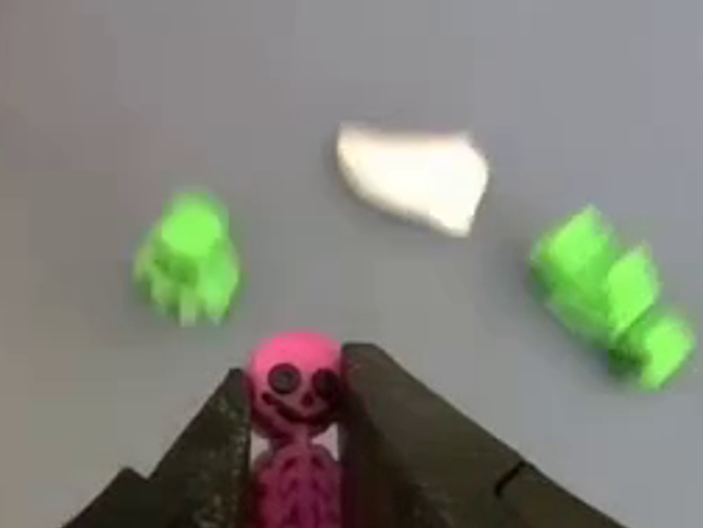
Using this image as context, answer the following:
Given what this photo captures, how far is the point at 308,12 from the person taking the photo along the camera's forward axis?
8.32 inches

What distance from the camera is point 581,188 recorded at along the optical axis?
21.0cm

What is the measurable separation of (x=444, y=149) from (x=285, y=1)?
5.3 centimetres

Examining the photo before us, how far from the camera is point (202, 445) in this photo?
0.08 m

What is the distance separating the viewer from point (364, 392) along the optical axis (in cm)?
9.1

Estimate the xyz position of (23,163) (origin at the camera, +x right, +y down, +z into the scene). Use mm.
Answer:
(-69, -21, 182)

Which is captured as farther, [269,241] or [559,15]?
[559,15]

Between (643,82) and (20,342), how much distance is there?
0.15m

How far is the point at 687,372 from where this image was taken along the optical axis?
0.20m

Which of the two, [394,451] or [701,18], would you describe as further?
[701,18]

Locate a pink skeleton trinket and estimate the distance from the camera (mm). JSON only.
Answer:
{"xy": [294, 389], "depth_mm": 96}

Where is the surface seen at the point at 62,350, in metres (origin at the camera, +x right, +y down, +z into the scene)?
(-0.056, 0.017, 0.170)

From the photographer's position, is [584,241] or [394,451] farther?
[584,241]

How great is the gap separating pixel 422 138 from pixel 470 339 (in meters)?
0.05

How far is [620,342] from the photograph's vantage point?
189mm

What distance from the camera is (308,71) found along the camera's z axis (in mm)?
205

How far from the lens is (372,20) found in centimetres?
21.4
